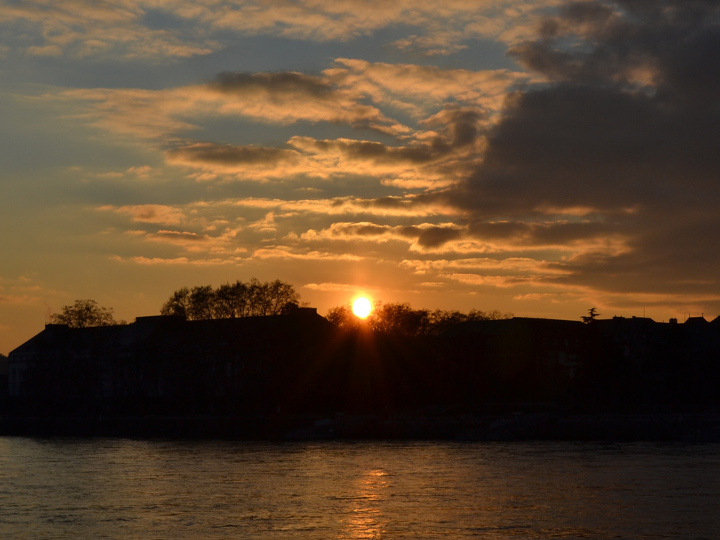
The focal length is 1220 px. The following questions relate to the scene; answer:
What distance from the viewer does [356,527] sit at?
3753 centimetres

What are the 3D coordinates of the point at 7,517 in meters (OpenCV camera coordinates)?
(-12.01, 8.49, 42.28)

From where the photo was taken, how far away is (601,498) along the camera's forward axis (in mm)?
46425

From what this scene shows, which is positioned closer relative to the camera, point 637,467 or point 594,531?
point 594,531

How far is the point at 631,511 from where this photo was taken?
135 feet

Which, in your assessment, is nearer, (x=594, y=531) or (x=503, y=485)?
(x=594, y=531)

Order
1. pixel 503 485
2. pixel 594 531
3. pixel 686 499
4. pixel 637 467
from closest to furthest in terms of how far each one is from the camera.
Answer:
pixel 594 531 < pixel 686 499 < pixel 503 485 < pixel 637 467

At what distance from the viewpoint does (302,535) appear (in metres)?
35.8

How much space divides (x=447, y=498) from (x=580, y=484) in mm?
8689

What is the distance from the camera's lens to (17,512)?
44414 millimetres

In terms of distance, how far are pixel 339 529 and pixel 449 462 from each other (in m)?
39.3

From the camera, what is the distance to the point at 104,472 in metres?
68.3

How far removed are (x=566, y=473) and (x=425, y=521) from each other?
24.3 metres

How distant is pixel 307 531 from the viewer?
37.1 metres

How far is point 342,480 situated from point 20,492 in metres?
15.0

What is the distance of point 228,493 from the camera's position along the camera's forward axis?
171ft

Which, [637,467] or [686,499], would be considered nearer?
[686,499]

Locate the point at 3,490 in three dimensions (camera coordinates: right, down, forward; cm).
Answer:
(-1600, 997, 5576)

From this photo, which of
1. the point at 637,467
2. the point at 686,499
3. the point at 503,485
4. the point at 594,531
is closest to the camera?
the point at 594,531

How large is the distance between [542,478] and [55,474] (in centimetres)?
2677

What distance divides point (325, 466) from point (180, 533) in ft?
122

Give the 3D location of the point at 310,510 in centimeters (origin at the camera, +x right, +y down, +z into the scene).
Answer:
(-177, 865, 4369)

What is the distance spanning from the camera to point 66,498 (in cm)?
5052
